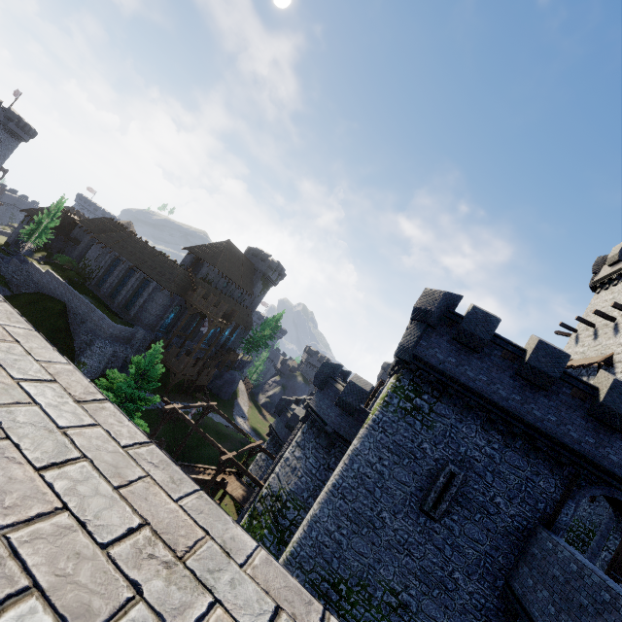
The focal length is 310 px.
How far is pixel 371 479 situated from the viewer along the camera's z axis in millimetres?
14594

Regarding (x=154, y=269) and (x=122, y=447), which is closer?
(x=122, y=447)

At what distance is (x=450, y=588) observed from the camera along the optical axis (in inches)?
512

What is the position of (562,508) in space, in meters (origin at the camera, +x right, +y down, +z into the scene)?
(10.28, 8.09, 12.73)

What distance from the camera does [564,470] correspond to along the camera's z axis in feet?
43.2

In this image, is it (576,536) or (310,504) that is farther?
(576,536)

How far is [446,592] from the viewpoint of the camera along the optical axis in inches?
512

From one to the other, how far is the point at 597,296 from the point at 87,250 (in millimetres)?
63006

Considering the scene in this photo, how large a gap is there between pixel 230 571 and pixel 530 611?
15.4 meters

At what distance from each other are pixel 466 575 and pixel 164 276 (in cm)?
4046

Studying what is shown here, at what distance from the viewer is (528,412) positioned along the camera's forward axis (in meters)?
13.6

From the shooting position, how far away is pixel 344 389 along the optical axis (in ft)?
62.4

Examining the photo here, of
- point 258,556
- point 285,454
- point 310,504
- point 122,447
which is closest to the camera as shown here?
point 258,556

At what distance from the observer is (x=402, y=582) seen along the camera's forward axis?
13.4m

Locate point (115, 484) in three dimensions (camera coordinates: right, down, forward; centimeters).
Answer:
(-78, 69, 124)

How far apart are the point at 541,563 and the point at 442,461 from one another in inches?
174

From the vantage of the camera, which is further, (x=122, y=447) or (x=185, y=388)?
(x=185, y=388)

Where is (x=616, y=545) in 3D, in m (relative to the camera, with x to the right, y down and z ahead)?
(13.24, 10.17, 13.48)

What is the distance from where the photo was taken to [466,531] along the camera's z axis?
13375 millimetres

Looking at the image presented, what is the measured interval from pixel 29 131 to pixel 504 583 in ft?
314

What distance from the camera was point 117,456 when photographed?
1.40m

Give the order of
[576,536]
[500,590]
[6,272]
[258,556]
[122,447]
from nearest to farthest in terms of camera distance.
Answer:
[258,556]
[122,447]
[500,590]
[576,536]
[6,272]

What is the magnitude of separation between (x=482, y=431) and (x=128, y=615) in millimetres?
16342
